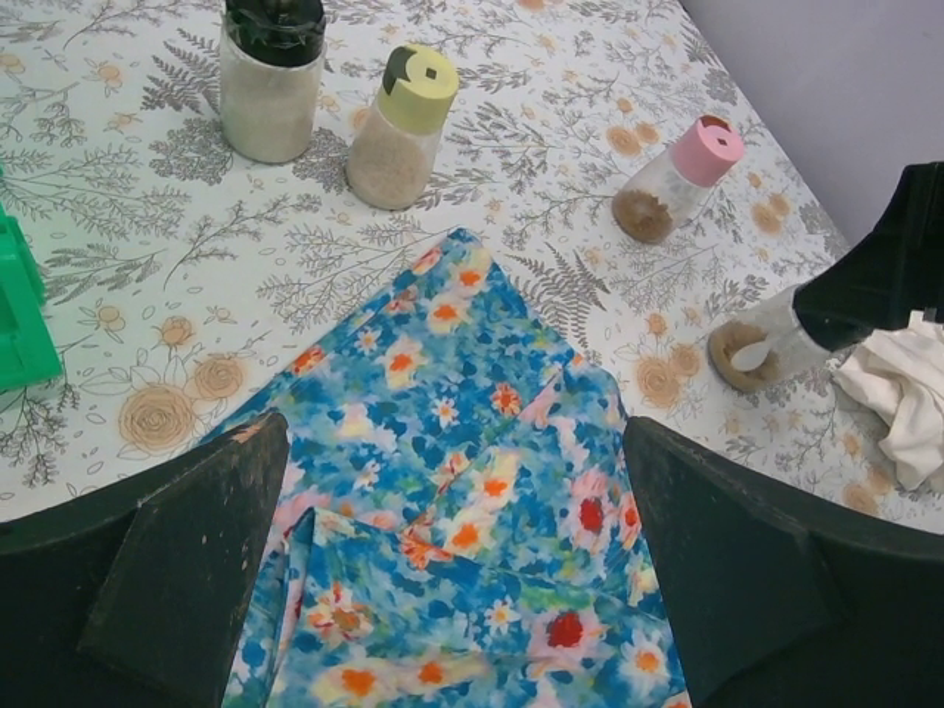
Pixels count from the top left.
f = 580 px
The object referred to as the cream-lidded shaker seen at column 391, row 155 is roughly 11.4 cm long.
A gripper closing on the cream-lidded shaker seen at column 391, row 155 needs an opening of about 5.0 cm.
The z-distance from the camera to the cream-lidded shaker seen at column 391, row 155 is 40.1 cm.
